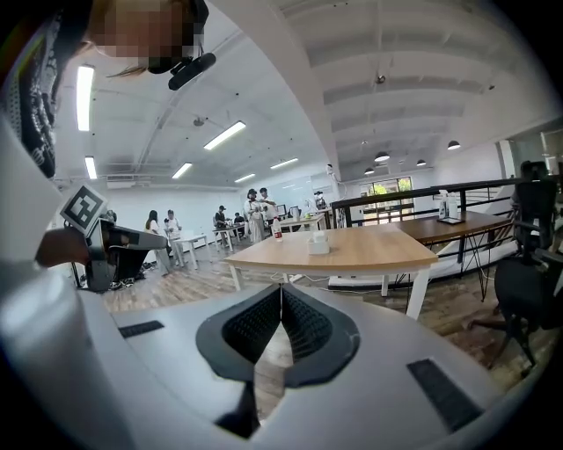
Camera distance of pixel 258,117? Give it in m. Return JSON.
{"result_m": 3.06}
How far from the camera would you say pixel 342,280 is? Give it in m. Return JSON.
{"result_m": 1.37}
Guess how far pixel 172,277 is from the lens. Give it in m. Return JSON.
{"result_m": 2.34}
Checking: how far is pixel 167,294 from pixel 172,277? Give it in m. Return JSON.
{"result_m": 0.92}
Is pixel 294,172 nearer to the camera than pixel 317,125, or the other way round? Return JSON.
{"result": "pixel 317,125"}
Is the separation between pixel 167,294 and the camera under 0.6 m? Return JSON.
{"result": false}
